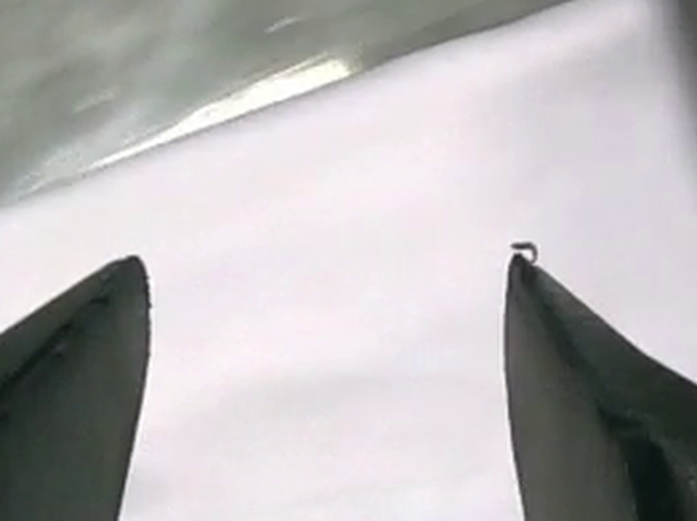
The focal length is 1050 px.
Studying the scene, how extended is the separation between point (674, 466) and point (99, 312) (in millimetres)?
70

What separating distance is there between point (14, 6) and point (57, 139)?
36mm

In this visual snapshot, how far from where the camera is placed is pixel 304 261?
0.844 feet

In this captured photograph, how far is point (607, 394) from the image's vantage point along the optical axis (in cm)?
9.6

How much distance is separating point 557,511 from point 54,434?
52 millimetres

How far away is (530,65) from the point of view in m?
0.232

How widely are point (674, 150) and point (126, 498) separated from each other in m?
0.171

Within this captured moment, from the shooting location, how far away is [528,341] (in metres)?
0.130

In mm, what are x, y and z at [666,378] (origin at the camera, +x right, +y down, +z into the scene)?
(31, 11, 102)

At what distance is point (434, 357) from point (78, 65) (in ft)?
0.378

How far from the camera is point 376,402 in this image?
0.261m

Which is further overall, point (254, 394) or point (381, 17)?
point (254, 394)

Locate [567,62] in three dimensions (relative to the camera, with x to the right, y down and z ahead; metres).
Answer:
(0.049, -0.044, 0.229)

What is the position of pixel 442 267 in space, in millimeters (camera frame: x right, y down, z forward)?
(22, 1, 248)

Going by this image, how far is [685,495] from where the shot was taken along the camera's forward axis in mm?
72

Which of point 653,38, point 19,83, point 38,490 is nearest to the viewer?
point 38,490

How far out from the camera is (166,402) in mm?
280

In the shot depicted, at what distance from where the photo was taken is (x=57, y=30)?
0.261m

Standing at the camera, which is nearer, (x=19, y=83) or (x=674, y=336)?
(x=674, y=336)

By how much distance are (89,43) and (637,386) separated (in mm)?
198

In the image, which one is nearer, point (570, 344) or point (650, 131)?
point (570, 344)

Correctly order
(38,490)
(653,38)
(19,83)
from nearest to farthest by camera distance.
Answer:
1. (38,490)
2. (653,38)
3. (19,83)

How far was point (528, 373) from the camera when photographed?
0.130 m
